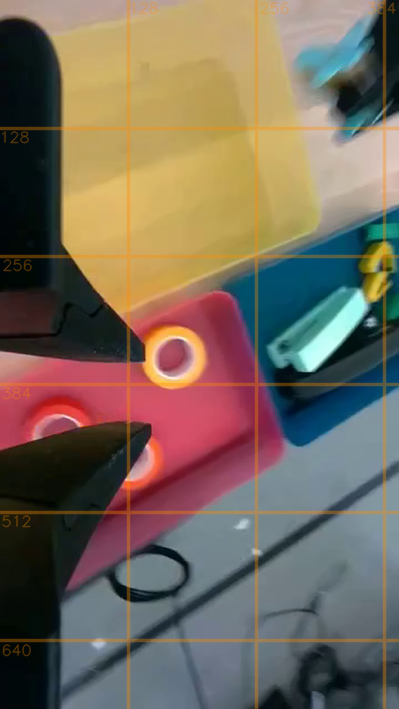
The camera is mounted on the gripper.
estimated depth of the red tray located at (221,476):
368 mm
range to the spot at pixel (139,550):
1278 mm
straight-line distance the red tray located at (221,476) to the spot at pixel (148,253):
236 mm
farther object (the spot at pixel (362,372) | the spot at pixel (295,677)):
The spot at pixel (295,677)
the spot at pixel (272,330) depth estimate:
407 mm
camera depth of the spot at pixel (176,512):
348 mm
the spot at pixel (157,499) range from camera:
372 mm
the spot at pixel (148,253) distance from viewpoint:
345 mm
